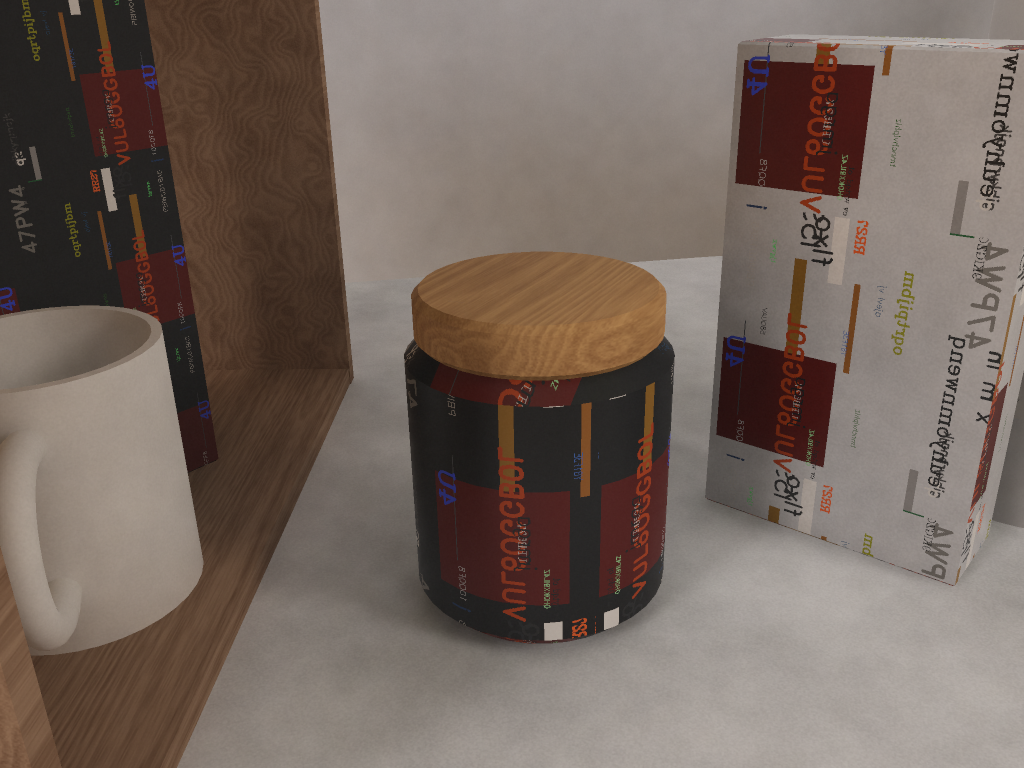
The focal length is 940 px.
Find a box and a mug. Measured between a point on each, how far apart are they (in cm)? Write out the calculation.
Box: at (872, 292), depth ≈ 28.3 cm
Mug: at (91, 477), depth ≈ 25.0 cm
Offset in the image plane ≈ 22.5 cm
Depth offset = 28.3 - 25.0 = 3.3 cm
Distance = √(offset in the image plane² + depth offset²) = √(22.5² + 3.3²) = 22.7 cm
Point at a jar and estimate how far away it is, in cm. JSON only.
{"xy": [540, 441], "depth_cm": 24.3}
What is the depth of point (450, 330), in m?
0.243
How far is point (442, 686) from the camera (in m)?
0.260
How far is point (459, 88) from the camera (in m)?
0.784
